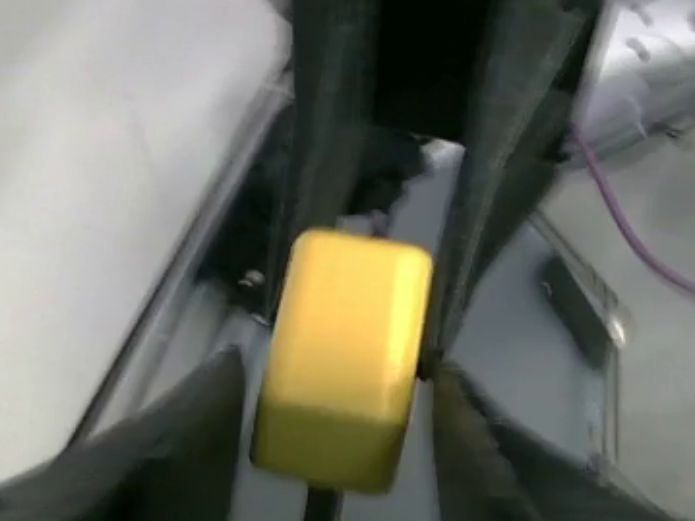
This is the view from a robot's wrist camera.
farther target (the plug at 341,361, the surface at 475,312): The surface at 475,312
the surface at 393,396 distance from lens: 13.2 cm
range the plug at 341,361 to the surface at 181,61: 50.2 cm
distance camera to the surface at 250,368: 52.2 cm
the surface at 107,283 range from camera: 46.7 cm
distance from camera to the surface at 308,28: 15.1 cm
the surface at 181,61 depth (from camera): 58.9 cm
